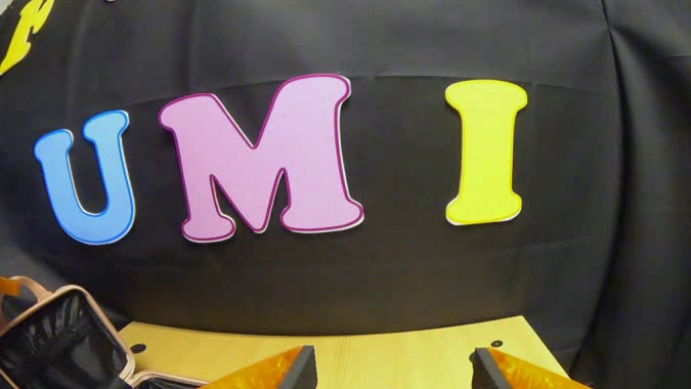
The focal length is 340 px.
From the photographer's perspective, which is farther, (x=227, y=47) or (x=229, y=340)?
(x=229, y=340)

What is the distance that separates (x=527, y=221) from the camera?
56.3cm

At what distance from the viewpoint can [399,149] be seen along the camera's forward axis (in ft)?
1.772

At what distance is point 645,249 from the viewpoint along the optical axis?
0.461 m

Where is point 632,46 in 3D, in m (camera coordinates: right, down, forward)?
(0.608, -0.392, 0.429)

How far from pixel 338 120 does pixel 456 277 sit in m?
0.409

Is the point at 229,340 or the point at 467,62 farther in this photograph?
the point at 229,340

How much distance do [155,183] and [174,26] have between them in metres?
0.356

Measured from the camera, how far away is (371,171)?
551 millimetres

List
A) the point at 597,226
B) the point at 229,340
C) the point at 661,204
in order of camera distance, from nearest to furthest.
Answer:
the point at 661,204, the point at 597,226, the point at 229,340

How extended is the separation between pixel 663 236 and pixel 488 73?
0.530m

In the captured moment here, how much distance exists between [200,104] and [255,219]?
260 mm

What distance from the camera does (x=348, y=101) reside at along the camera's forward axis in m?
0.524

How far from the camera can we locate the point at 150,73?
20.37 inches

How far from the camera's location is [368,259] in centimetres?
59.7

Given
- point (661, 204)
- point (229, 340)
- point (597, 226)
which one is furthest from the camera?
point (229, 340)

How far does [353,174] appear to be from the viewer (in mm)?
553

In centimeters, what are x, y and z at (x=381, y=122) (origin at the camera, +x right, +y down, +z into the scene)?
(5.8, -13.7, 53.0)

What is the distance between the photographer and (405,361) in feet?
1.851

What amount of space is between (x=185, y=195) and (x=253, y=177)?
146mm

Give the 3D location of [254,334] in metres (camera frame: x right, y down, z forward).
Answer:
(-0.226, 0.369, 0.687)

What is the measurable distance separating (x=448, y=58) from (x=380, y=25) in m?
0.137
